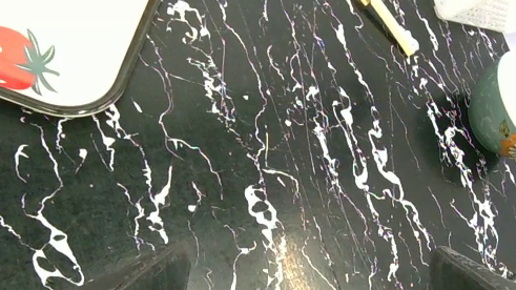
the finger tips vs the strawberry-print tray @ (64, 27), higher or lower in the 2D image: Lower
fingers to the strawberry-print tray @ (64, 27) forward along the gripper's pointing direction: 22.7 cm
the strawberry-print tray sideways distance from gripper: Left: 19.8 cm
